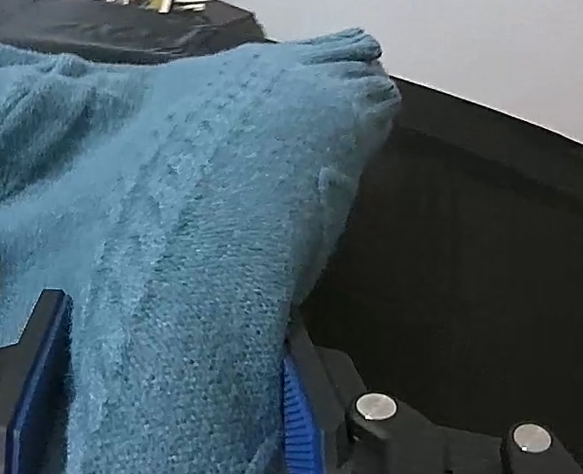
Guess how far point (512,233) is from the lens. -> About 13.5 in.
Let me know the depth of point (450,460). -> About 3.0 in.
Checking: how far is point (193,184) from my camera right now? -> About 4.9 in.
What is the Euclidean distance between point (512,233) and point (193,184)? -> About 11.0 in.
